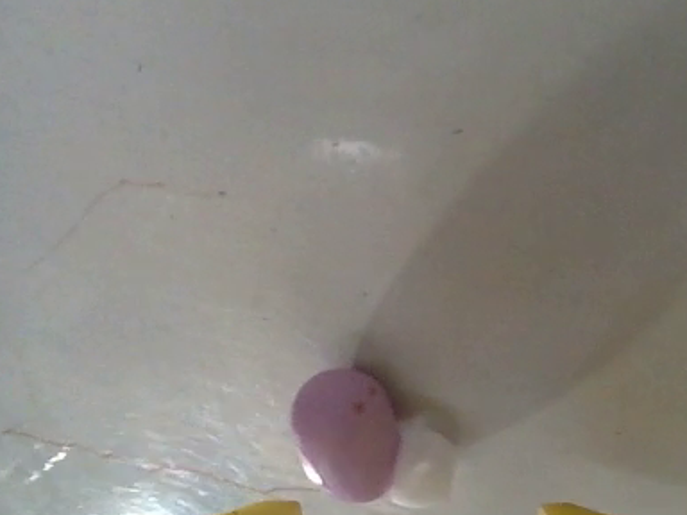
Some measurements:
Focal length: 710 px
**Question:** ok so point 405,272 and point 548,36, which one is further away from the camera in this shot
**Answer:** point 405,272

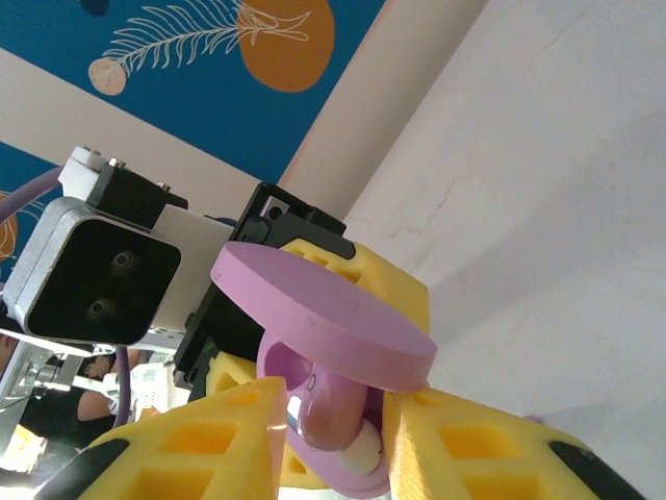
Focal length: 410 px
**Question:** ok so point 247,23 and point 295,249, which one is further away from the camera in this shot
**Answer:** point 247,23

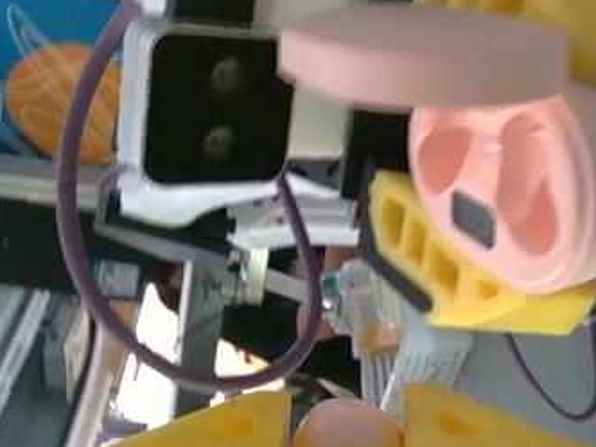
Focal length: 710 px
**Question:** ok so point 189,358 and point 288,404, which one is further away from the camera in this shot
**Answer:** point 189,358

